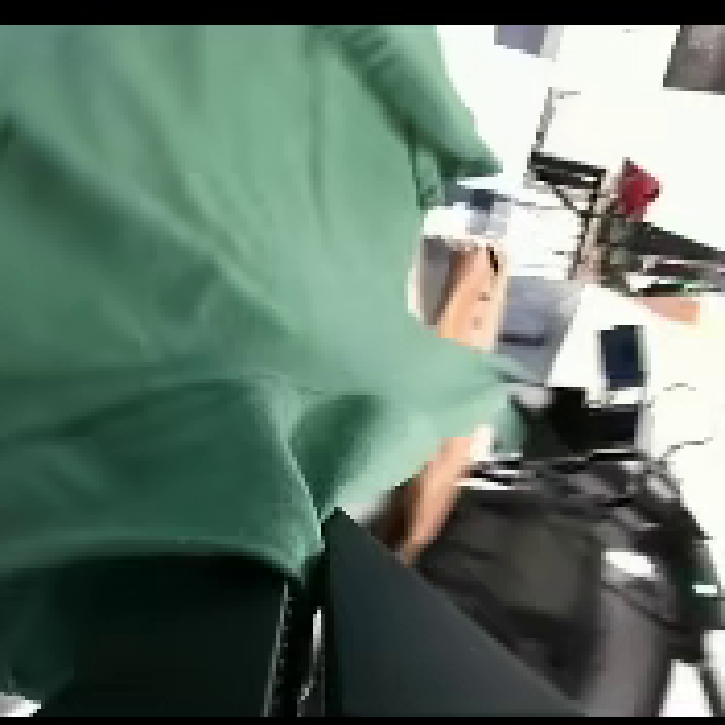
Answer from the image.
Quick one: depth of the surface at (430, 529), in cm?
I'd say 106.4 cm.
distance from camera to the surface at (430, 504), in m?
Roughly 1.043 m from the viewpoint.
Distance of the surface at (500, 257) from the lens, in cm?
106.7 cm.
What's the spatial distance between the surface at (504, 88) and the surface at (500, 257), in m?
Estimated: 0.181 m.
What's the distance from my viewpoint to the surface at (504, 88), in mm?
Approximately 970 mm.
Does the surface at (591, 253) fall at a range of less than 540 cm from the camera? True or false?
true
